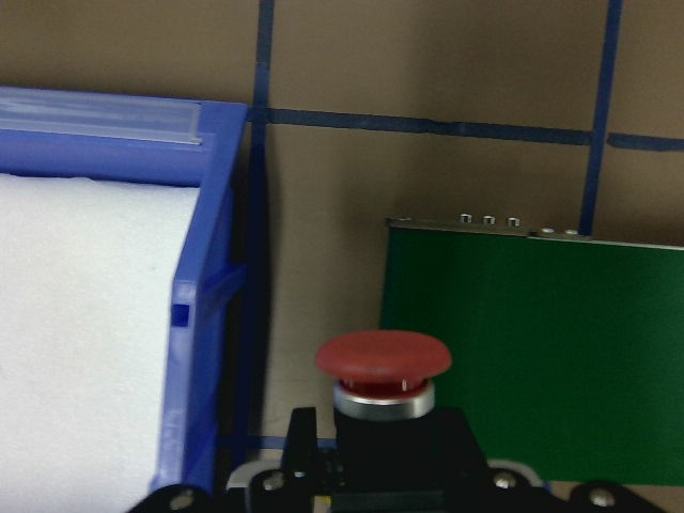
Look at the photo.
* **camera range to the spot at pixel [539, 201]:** 35.8 cm.
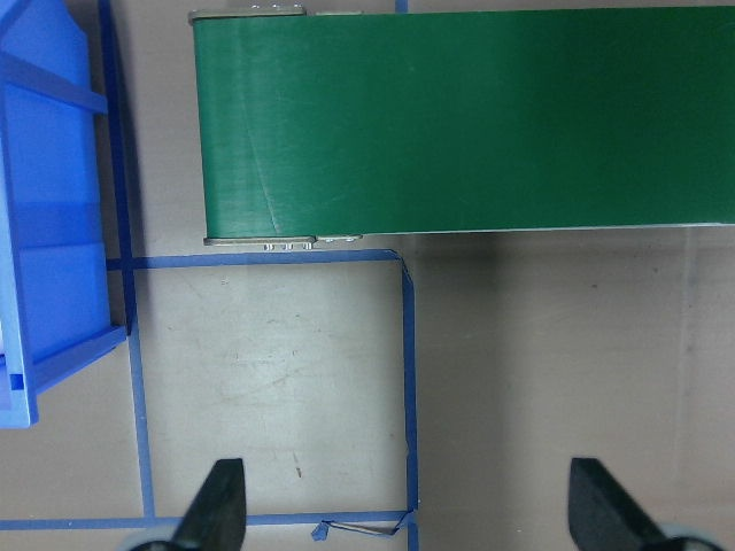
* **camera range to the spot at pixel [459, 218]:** 38.2 cm.
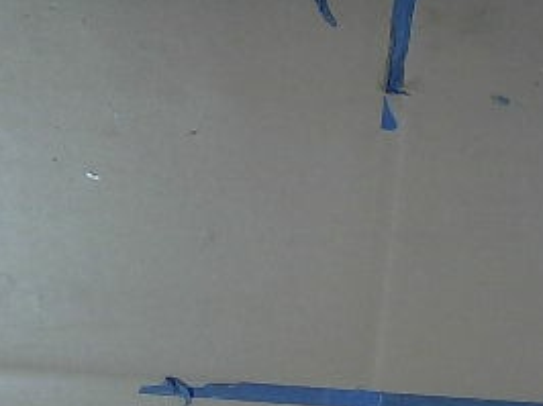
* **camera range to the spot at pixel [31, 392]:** 48.3 cm.
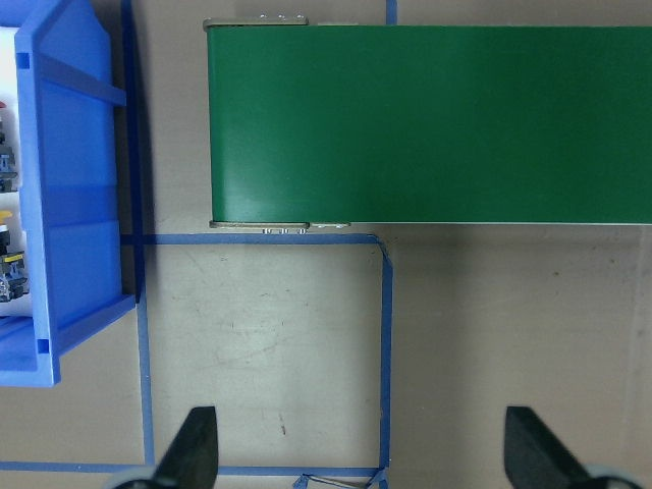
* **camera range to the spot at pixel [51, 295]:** 32.8 cm.
